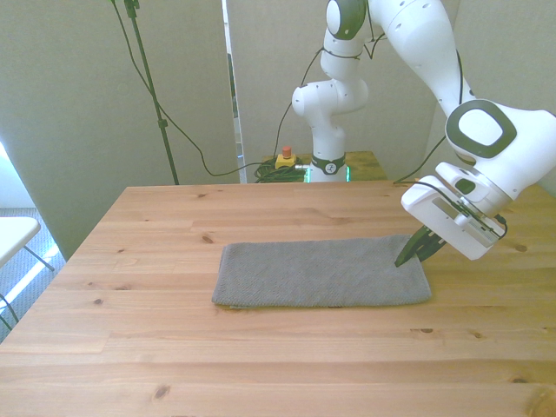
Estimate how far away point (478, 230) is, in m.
0.615
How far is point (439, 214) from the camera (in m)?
0.596
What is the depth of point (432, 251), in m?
0.642
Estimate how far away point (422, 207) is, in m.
0.590
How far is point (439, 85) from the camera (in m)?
0.702
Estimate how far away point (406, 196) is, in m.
0.601
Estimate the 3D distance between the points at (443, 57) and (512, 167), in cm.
26.3
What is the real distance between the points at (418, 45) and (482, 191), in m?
0.301
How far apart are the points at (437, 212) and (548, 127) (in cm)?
20.2
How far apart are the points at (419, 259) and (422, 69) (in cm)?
38.0
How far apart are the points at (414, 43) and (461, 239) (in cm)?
37.6
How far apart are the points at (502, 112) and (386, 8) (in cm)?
31.0
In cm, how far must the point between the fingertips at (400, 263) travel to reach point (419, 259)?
3.6
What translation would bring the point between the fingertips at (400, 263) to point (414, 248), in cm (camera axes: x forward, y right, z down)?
-3.1, 1.5, -3.4
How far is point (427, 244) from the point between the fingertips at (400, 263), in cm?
6.4
